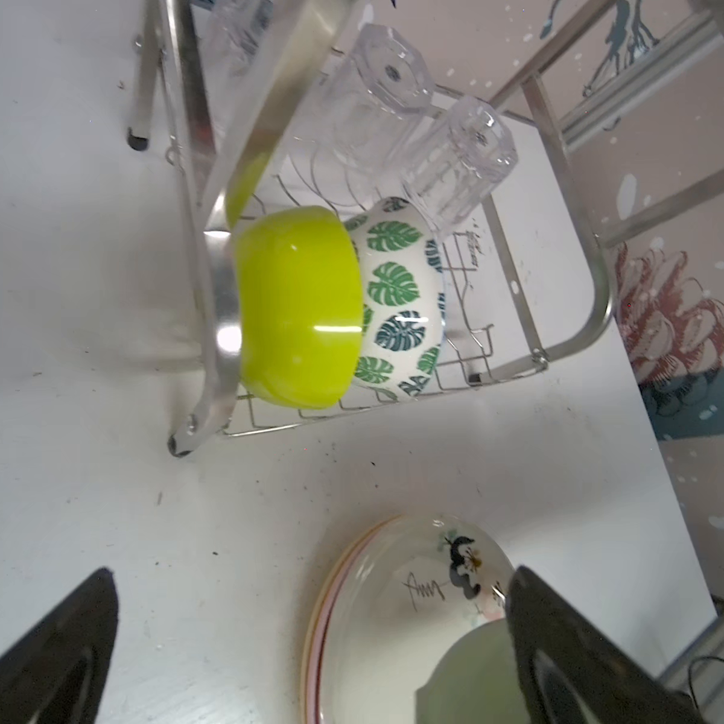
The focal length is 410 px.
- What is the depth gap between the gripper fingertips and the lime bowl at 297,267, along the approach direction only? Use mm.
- around 128 mm
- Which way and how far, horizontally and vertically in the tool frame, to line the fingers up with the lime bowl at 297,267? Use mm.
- 3 mm to the left, then 35 mm up
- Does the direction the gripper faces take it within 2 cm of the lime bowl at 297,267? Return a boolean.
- false
